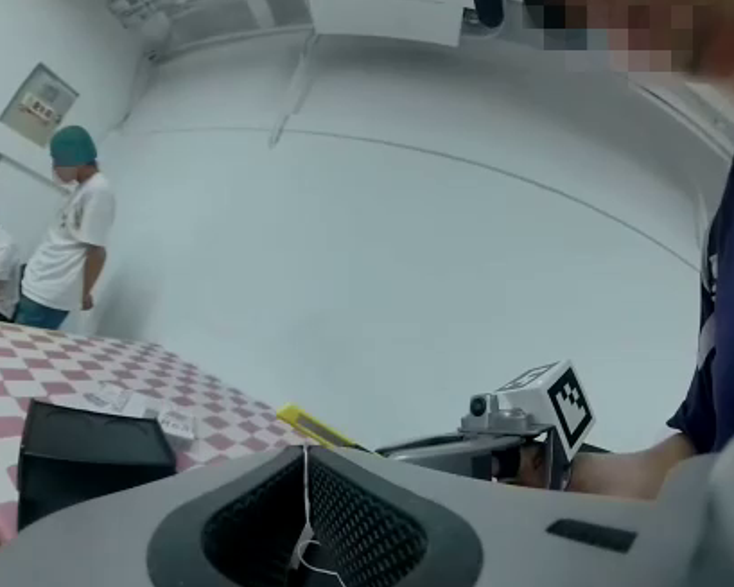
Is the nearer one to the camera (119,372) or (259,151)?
(119,372)

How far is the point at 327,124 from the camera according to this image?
1.380 meters

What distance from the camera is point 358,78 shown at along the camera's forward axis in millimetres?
1466

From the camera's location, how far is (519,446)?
0.181 meters

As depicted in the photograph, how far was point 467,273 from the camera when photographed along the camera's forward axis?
1168mm

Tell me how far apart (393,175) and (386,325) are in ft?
2.373

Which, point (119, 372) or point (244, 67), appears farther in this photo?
point (244, 67)

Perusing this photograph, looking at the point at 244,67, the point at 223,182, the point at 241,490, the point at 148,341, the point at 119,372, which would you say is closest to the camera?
the point at 241,490

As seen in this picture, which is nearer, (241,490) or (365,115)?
(241,490)

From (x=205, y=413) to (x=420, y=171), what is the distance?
1366 millimetres

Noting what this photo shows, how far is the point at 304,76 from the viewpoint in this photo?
1447mm

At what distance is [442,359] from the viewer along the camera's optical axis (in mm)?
1097

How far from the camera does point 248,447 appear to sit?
0.619m

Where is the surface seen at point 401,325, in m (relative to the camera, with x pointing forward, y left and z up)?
(1.128, -0.142, -0.132)

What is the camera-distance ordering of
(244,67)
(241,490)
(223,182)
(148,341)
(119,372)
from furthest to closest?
1. (244,67)
2. (223,182)
3. (148,341)
4. (119,372)
5. (241,490)

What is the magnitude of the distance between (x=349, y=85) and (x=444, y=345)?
5.142 feet

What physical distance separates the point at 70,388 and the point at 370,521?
0.796 meters

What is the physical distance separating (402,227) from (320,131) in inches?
28.80

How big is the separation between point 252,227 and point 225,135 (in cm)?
74.9

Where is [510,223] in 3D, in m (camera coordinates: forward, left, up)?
(1.213, -0.663, 0.319)

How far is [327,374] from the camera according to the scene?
3.583ft

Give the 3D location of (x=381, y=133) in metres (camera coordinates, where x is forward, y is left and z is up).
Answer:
(1.347, -0.102, 0.840)

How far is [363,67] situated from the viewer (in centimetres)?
148.8
